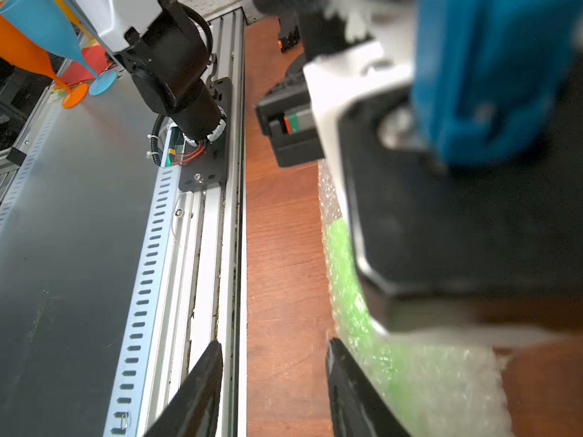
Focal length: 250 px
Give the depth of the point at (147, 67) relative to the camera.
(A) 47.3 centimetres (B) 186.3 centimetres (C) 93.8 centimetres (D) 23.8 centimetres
D
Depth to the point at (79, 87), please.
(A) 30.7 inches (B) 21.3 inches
B
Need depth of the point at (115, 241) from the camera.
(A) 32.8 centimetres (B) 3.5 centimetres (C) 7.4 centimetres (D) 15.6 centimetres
A
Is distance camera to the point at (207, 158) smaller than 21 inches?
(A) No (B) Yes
B
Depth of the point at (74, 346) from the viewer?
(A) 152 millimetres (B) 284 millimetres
B
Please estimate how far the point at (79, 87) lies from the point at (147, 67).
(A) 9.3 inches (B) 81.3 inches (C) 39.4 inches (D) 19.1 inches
D
